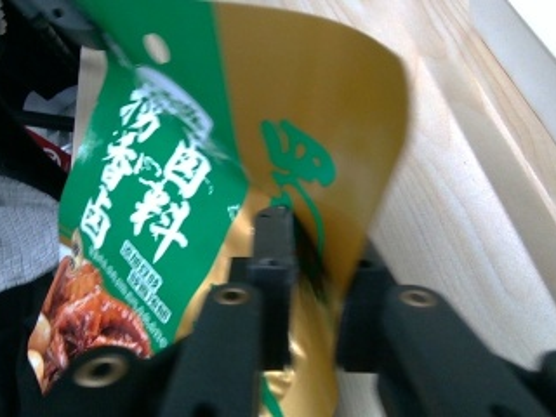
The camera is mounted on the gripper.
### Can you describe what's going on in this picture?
A black gripper is holding a green and gold packet with large white Chinese characters and a picture of cooked, reddish-brown food on it. Behind it is a pale wooden surface, with some dark and grey items off to the left.

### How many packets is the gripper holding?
Just one

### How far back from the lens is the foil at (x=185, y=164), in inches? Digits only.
5.5

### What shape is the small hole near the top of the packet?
Round or oval

